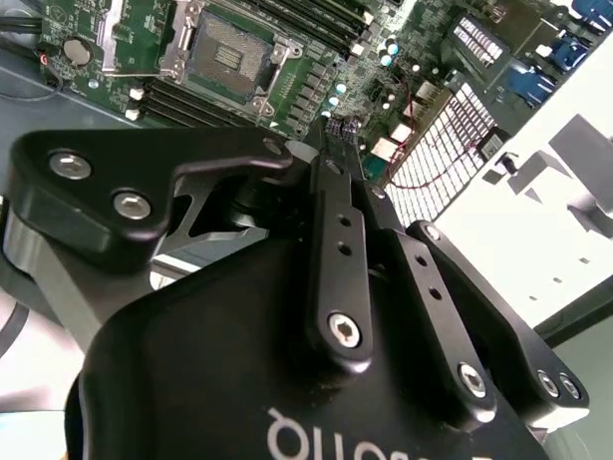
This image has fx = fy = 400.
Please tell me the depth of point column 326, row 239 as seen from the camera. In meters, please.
0.089
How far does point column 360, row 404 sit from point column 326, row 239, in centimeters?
3.5
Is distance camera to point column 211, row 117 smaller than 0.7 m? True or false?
true
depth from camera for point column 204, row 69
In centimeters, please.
31.9
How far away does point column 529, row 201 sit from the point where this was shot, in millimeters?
415
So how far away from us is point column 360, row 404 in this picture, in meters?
0.069
